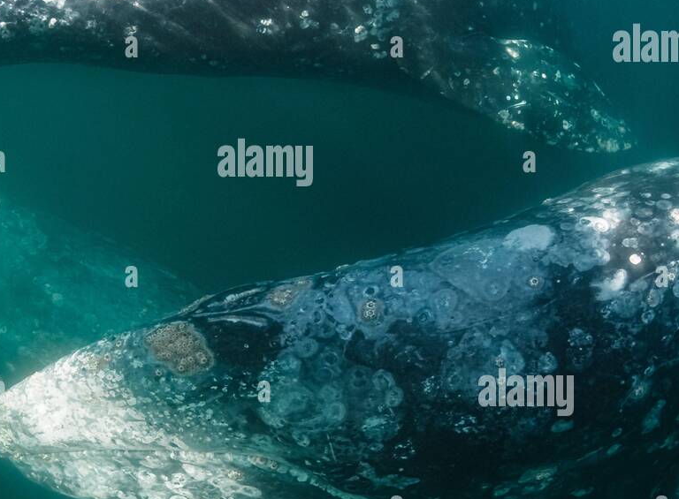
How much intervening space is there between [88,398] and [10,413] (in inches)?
62.1

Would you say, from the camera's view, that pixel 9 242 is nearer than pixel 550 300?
No

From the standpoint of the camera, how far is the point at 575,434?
7.50 meters

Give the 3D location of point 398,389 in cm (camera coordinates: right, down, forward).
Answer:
(58, 144, 701)

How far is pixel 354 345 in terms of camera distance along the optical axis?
23.1 feet

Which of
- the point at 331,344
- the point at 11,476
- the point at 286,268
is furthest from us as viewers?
the point at 286,268

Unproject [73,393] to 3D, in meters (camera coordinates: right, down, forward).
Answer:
(-3.25, 1.76, 7.81)

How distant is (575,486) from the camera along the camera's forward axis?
324 inches

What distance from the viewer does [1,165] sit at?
14331 millimetres

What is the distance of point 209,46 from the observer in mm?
10619

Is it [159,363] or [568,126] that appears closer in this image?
[159,363]

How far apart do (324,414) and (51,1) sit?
796 centimetres

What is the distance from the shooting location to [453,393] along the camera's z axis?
7022 millimetres

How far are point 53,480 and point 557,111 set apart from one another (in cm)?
1003

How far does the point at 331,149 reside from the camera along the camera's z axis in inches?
523

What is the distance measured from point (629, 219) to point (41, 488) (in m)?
9.00

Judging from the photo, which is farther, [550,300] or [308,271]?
[308,271]

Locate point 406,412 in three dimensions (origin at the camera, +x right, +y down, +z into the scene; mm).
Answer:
(665, 1683, 7040)

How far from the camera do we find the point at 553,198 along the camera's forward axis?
29.3 ft

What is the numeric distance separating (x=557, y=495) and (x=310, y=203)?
6.71 m

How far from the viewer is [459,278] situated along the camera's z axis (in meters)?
7.32

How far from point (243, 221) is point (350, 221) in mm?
2140

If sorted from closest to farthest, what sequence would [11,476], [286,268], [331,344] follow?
[331,344] < [11,476] < [286,268]
